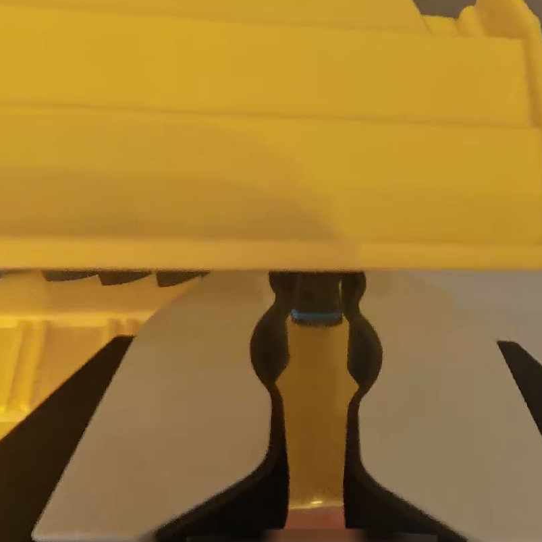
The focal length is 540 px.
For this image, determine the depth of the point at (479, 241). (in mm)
approximately 60 mm
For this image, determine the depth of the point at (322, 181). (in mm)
approximately 65 mm
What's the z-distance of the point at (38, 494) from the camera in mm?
approximately 69 mm
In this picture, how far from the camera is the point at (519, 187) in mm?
approximately 65 mm
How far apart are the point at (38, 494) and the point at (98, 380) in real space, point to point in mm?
approximately 20 mm
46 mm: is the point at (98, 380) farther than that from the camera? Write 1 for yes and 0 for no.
1
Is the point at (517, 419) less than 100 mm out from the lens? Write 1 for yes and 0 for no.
1
